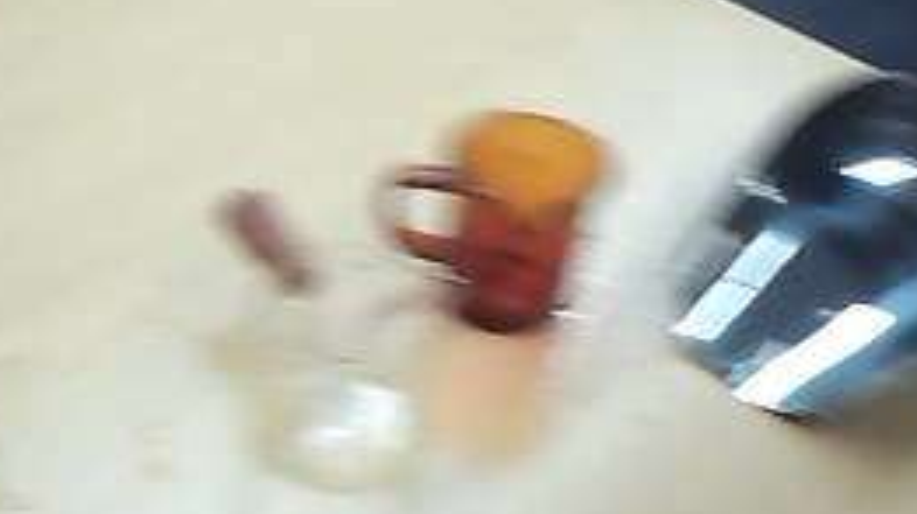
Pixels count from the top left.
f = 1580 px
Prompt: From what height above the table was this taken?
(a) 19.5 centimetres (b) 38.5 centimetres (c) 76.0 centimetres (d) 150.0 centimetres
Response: (b) 38.5 centimetres

